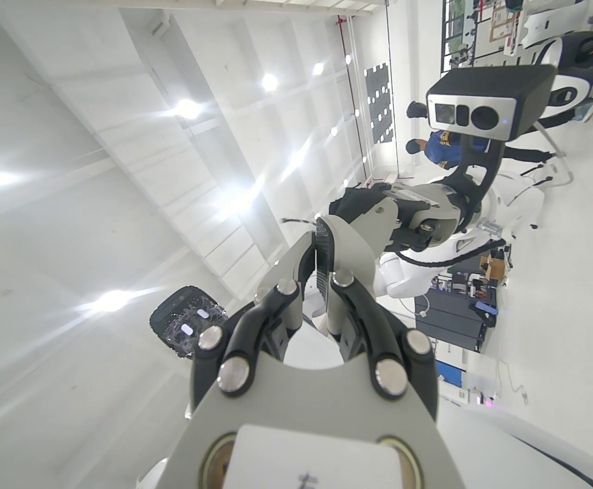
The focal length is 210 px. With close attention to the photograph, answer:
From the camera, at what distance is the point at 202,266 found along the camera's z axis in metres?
4.189

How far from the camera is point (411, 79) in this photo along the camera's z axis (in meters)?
5.922

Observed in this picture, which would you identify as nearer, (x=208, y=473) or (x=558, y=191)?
(x=208, y=473)

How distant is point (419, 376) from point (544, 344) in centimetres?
330.4

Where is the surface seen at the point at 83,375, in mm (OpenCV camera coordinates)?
(-3273, 2080, 2906)

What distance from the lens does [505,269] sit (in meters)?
3.478

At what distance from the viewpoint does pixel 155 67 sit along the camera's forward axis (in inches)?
134.63

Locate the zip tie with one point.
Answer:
(304, 221)

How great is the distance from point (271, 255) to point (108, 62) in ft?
14.388

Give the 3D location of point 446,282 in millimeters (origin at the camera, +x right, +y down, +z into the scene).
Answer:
(2749, 1114, 4290)

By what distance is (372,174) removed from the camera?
8.109 m

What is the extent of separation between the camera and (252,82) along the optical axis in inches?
172.69

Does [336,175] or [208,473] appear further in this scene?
[336,175]

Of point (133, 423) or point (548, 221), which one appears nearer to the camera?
point (548, 221)

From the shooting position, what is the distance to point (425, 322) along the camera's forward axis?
15.958 ft

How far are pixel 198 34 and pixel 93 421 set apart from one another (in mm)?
6387

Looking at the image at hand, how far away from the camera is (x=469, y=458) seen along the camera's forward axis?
0.253 meters

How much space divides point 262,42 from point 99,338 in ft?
19.997
